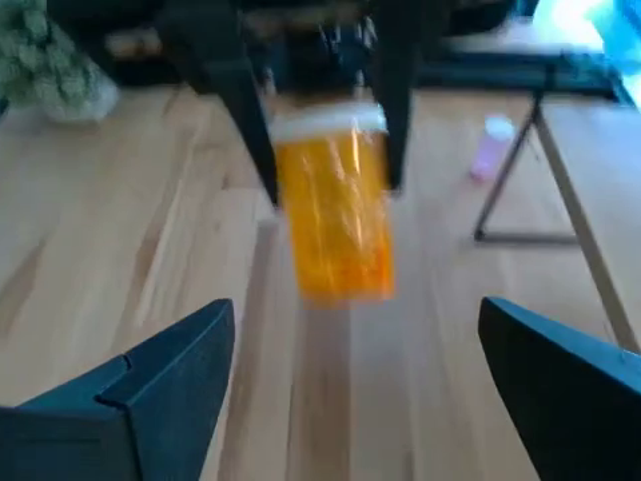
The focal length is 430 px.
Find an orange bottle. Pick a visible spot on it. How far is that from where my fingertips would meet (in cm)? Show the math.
Where the fingertips would meet: at (365, 315), depth ~ 10.9 cm
Orange bottle: at (327, 139), depth ~ 15.6 cm
Ahead = object depth - fingertip depth = 15.6 - 10.9 = 4.7 cm
Right of the fingertips ~ -0.9 cm
Down from the fingertips ~ -5.5 cm
Distance = sqrt(ahead**2 + right**2 + down**2) = sqrt(4.7**2 + (-0.9)**2 + (-5.5)**2) = 7.3 cm
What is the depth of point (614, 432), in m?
0.06
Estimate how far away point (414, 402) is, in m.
0.31
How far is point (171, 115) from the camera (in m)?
0.50
